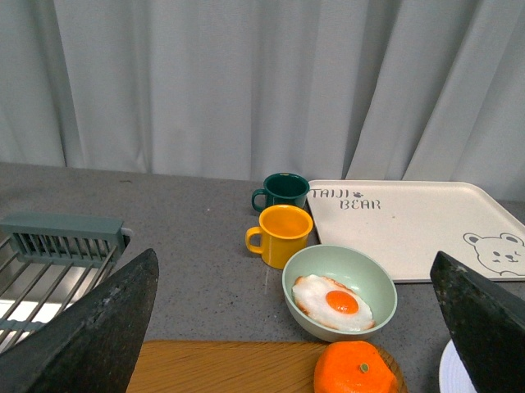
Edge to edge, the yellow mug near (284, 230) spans 7 centimetres.
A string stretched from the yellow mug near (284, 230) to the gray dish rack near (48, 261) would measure 39 centimetres.
